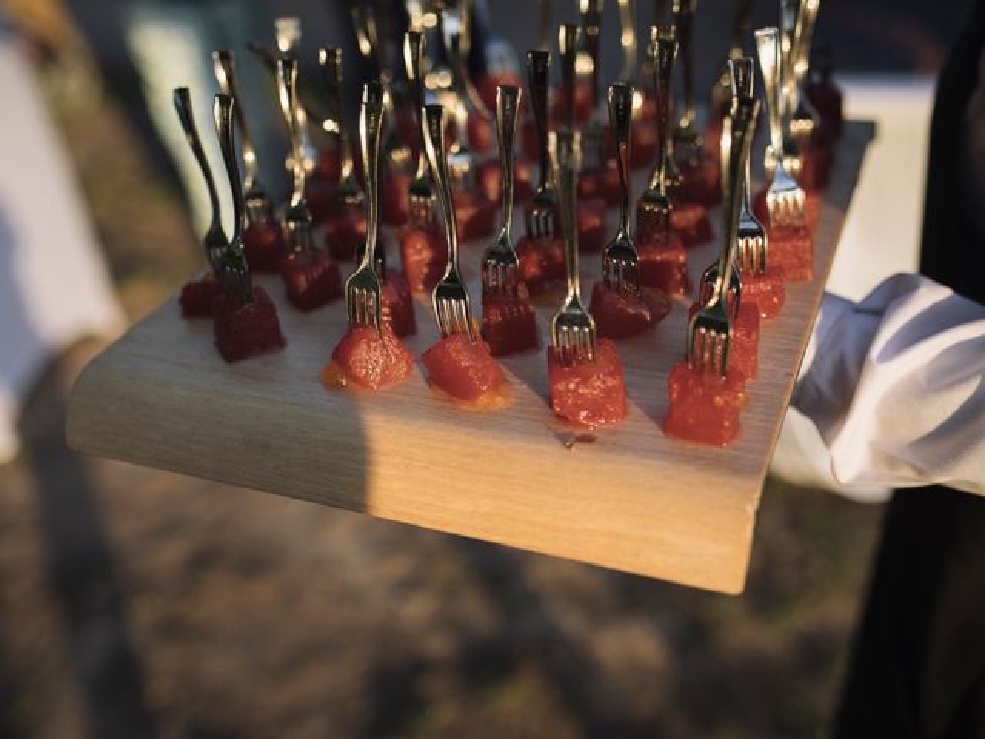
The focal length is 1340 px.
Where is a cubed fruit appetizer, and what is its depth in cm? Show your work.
Position in the image: (588, 388)
Endpoints: (553, 347), (613, 424)
Apparent size = √((613 − 553)² + (424 − 347)²) = 98 px
True size ≈ 3.2 cm
Depth = focal length × true size / apparent size = 1340 × 3.2 / 98 = 43.8 cm
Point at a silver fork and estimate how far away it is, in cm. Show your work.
Position in the image: (716, 307)
Endpoints: (707, 368), (744, 97)
Apparent size = √((744 − 707)² + (368 − 97)²) = 274 px
True size ≈ 8.7 cm
Depth = focal length × true size / apparent size = 1340 × 8.7 / 274 = 42.5 cm
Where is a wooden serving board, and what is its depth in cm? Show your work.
Position in the image: (468, 450)
Endpoints: (68, 419), (776, 431)
Apparent size = √((776 − 68)² + (431 − 419)²) = 708 px
True size ≈ 23.7 cm
Depth = focal length × true size / apparent size = 1340 × 23.7 / 708 = 44.9 cm
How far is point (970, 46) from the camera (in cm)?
50.6
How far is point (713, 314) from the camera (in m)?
0.428
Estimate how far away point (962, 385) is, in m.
0.452
